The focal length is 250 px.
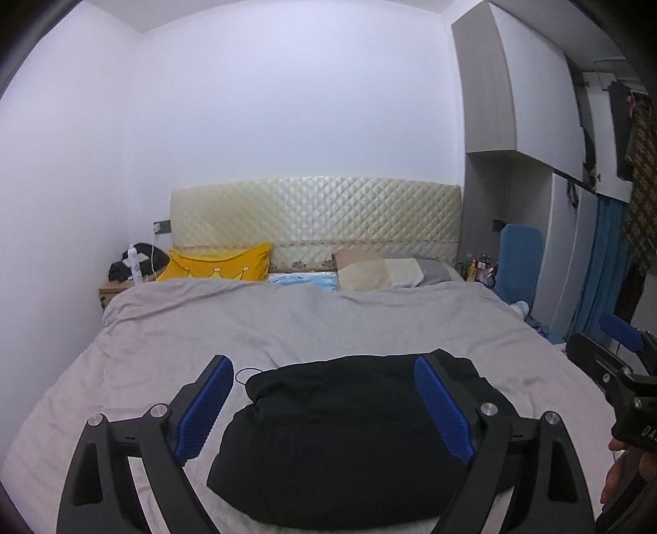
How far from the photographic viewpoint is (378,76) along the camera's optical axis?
41.38 inches

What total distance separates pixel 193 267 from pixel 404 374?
113.5 cm

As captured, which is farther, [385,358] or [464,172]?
[464,172]

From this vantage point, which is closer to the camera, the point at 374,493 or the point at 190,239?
the point at 374,493

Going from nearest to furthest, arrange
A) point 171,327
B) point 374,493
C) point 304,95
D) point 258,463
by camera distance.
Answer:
point 374,493 → point 258,463 → point 171,327 → point 304,95

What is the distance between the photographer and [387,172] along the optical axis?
1277 millimetres

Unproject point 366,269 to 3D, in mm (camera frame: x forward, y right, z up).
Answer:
(1147, 193, 77)

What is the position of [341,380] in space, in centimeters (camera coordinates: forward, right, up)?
(42.5, 3.2, -16.7)

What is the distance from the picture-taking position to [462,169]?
4.031 feet

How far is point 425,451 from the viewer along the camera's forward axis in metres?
0.275

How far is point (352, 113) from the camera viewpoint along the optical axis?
1146mm

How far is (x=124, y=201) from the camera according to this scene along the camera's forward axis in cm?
121.6

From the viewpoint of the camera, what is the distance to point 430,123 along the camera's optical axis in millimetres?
1171

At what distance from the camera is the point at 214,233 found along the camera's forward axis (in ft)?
4.174

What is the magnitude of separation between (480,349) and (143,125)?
6.794 feet

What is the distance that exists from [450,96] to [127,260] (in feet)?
7.031

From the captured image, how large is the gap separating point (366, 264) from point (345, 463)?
980 millimetres

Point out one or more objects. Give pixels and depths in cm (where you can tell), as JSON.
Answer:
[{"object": "yellow pillow", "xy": [218, 267], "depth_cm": 117.3}, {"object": "quilted headboard", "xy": [316, 222], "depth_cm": 129.8}, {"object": "black garment", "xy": [341, 436], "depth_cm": 29.9}, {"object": "nightstand", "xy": [111, 292]}, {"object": "grey bed", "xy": [288, 325], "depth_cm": 80.9}, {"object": "blue curtain", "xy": [604, 267]}]
